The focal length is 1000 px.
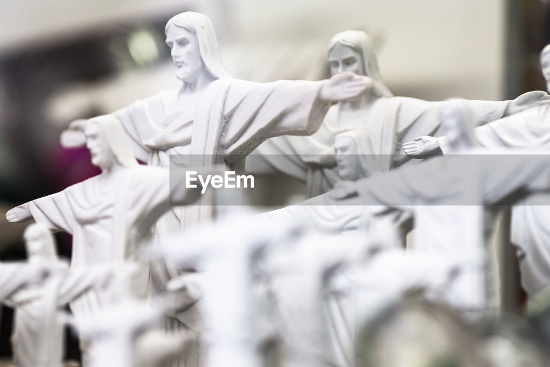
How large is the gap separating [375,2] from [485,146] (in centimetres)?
449

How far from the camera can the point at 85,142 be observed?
14.7 ft

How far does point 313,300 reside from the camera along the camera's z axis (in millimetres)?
3525

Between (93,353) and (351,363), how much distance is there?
1008mm

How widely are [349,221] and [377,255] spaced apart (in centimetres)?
41

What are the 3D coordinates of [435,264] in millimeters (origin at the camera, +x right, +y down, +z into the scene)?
(555, 279, 3471)

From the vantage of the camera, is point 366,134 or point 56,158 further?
point 56,158

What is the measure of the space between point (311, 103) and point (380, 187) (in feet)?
1.40

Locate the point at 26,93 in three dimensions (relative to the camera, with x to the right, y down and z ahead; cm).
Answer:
(-226, -81, 909)

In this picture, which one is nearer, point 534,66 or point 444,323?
point 444,323

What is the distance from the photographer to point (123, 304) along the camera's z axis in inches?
136

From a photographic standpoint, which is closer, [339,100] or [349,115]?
[339,100]

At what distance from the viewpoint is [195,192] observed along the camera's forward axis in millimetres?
3834

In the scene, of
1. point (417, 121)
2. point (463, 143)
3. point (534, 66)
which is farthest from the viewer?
point (534, 66)

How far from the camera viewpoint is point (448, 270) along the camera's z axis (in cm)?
345

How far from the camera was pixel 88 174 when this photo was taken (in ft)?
24.5

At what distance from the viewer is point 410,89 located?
6.56 metres

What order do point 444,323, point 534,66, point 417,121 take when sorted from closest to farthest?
1. point 444,323
2. point 417,121
3. point 534,66

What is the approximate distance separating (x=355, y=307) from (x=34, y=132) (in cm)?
579

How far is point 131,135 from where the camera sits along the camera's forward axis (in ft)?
14.8

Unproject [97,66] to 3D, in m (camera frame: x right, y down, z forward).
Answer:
(-1.55, -1.02, 8.79)

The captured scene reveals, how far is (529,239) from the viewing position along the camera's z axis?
388cm

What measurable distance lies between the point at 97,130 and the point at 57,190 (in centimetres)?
394
